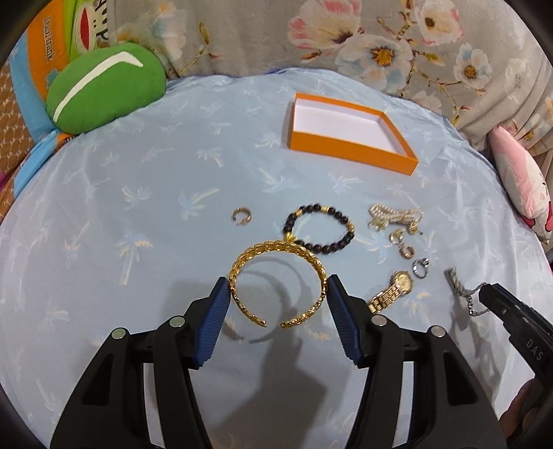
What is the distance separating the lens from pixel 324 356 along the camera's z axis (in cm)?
12.6

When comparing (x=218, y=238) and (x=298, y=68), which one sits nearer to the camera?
(x=218, y=238)

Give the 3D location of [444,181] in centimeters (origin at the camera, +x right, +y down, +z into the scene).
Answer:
(31.6, -8.0, 30.2)

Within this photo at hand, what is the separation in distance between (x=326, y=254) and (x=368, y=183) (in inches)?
5.38

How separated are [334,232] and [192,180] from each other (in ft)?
0.54

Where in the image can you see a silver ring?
(422, 268)

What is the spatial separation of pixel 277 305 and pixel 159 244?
0.12 m

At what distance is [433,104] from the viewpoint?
1.517ft

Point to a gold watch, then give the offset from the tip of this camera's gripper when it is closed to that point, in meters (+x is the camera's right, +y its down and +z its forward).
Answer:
(394, 288), offset (0.103, 0.022, 0.028)

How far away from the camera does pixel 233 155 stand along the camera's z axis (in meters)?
0.27

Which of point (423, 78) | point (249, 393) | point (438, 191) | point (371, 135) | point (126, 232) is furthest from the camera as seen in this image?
point (423, 78)

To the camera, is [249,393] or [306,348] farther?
[306,348]

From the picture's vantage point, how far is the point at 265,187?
0.761 ft

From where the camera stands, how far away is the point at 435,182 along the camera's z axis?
0.30 meters

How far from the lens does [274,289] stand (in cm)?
15.7

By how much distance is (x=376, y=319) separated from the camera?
74mm

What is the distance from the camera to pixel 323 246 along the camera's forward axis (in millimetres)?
181

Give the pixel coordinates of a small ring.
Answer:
[241,215]

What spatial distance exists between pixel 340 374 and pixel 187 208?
0.652ft

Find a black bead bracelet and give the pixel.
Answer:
(320, 226)

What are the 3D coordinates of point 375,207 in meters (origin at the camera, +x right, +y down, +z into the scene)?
(0.113, -0.019, 0.225)

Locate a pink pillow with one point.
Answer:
(518, 180)

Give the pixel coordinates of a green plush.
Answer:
(104, 90)
